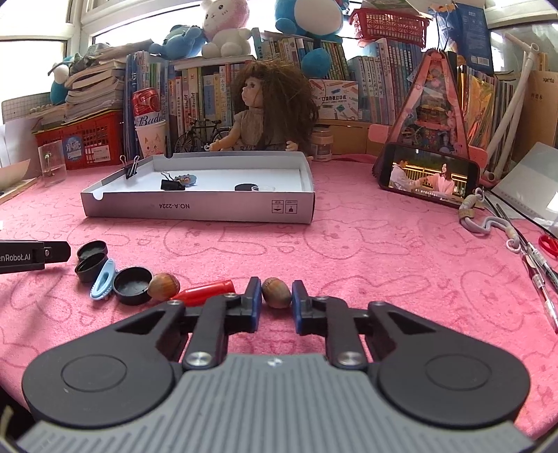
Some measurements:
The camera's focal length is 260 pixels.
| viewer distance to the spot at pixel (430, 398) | 1.5 in |
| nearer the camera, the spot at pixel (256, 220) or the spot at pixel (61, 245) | The spot at pixel (61, 245) |
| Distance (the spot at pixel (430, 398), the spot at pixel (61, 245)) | 9.9 in |
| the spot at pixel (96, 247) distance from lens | 8.6 in |
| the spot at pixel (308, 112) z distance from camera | 18.4 in |
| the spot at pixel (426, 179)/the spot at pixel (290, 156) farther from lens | The spot at pixel (290, 156) |
